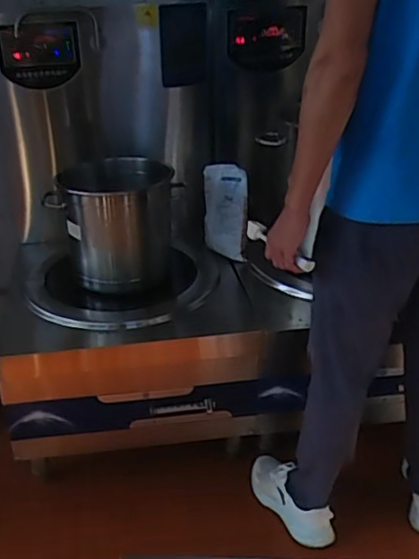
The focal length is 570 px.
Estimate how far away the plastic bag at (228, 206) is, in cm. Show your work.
Opposite edges: (226, 163), (226, 257)
Physical span ≈ 26.8 cm
Span in pixels = 257 - 163 = 94 px
Distance from the camera = focal length · physical span / span in pixels = 570 · 26.8 / 94 = 162.5 cm
